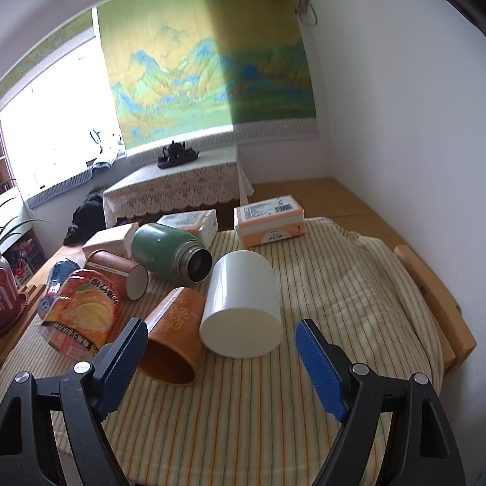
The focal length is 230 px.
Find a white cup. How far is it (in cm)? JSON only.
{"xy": [241, 324], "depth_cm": 18.9}
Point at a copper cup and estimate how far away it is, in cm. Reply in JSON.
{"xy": [174, 346], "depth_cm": 17.2}
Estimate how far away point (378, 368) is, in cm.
16.0
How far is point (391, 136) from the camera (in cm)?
70.4
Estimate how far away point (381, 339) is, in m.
0.18
